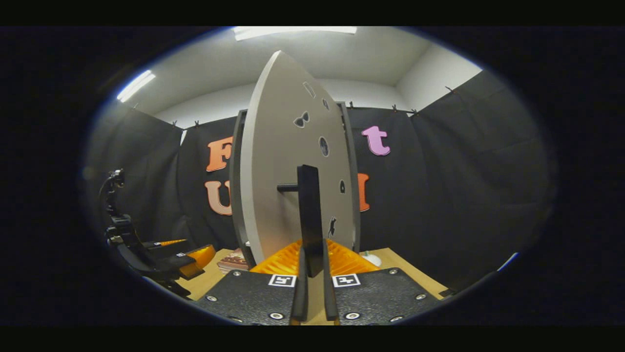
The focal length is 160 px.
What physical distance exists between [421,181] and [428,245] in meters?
0.566

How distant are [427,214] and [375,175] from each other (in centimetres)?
54.8

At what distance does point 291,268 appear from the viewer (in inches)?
3.35

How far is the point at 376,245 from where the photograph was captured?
914 millimetres

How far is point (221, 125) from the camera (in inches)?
31.74

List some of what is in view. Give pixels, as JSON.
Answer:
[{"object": "door handle", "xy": [309, 220]}]

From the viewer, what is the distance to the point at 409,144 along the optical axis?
0.960 m

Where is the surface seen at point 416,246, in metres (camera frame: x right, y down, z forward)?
(0.774, 0.567, 0.874)

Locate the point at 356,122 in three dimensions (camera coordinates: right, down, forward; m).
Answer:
(0.309, -0.469, 1.019)

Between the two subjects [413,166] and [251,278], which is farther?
[413,166]

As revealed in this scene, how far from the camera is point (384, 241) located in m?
0.910

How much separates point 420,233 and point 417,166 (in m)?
0.562

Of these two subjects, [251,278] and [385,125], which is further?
[385,125]

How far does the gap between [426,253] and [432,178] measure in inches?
26.31

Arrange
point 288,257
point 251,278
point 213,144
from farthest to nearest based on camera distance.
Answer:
point 213,144 → point 288,257 → point 251,278

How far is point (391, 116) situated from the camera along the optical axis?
1002 millimetres

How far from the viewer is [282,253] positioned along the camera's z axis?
0.353ft

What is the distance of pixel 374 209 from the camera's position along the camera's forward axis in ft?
3.077
